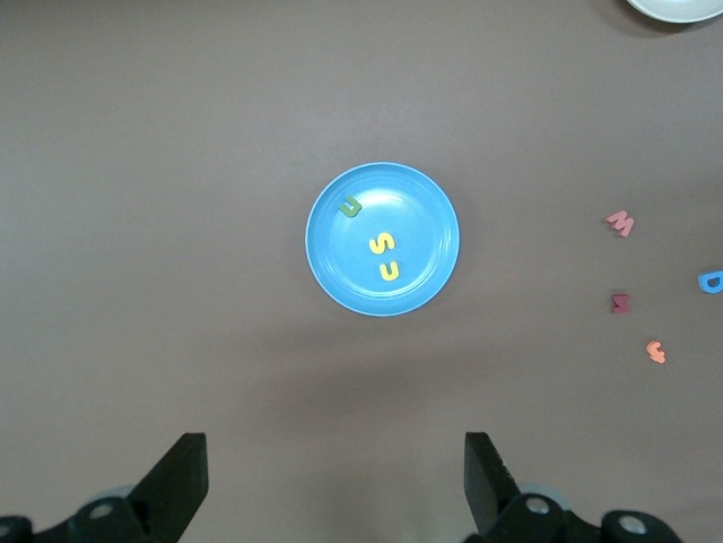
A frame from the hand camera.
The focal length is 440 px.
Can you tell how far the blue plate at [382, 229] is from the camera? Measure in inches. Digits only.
22.7

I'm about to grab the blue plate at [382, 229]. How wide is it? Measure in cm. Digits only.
19.6

